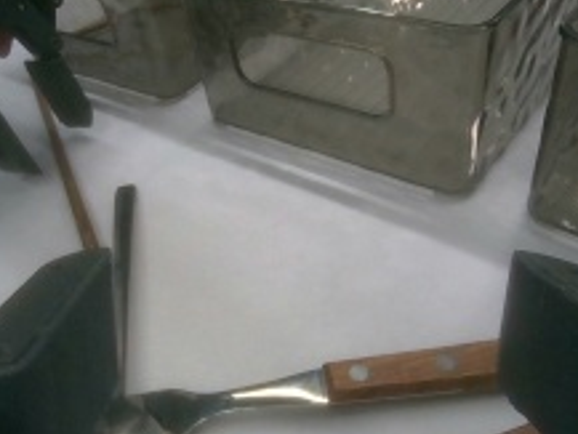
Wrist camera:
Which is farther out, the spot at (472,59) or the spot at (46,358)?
I'd go with the spot at (472,59).
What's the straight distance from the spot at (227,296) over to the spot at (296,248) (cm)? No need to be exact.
The distance is about 4 cm.
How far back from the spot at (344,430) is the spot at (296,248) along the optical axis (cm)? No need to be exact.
6 cm behind.
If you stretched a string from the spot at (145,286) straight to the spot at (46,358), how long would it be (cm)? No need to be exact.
It comes to 17 cm.
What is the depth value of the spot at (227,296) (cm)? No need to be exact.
Maybe 23 cm.
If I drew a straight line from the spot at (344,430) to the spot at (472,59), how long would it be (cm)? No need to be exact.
~13 cm
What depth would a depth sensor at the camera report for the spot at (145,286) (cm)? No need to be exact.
Roughly 24 cm.
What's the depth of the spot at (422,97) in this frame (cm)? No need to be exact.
Approximately 23 cm.
